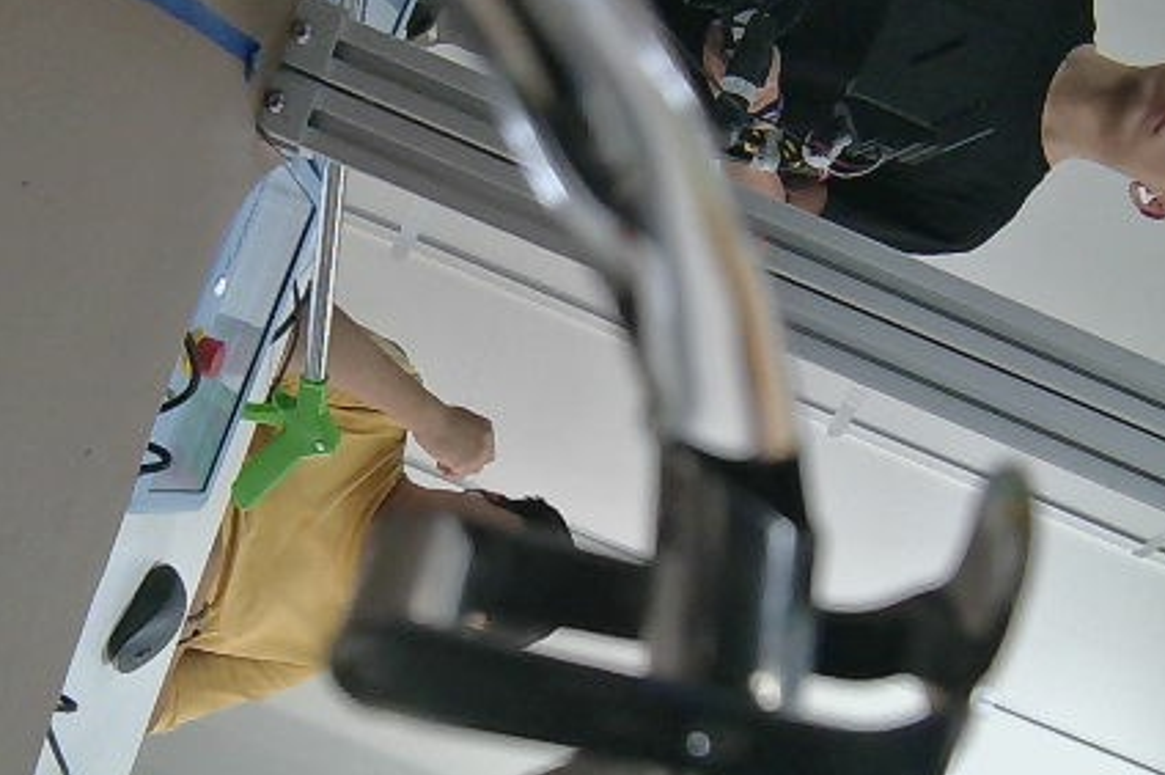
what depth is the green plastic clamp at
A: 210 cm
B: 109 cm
B
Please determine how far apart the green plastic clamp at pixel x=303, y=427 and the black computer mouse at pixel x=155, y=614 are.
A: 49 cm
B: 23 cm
B
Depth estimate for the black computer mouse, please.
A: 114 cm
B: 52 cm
A
